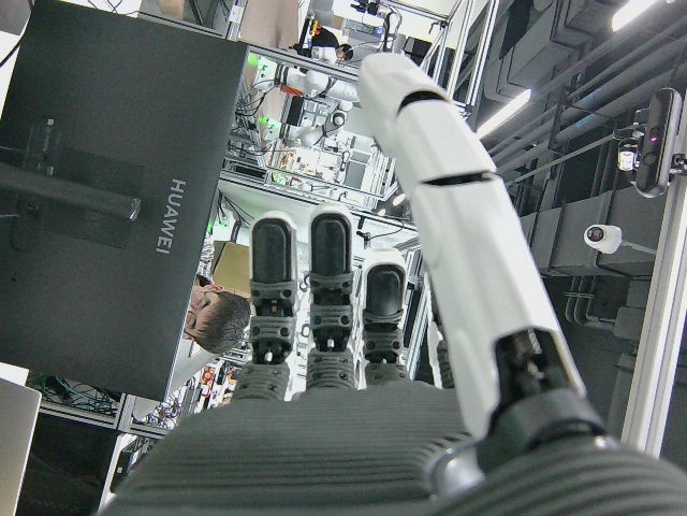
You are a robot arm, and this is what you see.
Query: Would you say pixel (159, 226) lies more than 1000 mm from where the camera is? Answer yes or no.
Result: No.
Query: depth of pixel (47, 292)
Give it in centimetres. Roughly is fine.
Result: 70 cm.
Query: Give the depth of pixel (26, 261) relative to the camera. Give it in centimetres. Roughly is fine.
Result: 69 cm.
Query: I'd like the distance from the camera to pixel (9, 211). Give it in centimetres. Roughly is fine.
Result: 68 cm.
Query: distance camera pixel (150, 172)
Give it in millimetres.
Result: 695 mm.
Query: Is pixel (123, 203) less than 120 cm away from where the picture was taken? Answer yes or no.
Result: Yes.
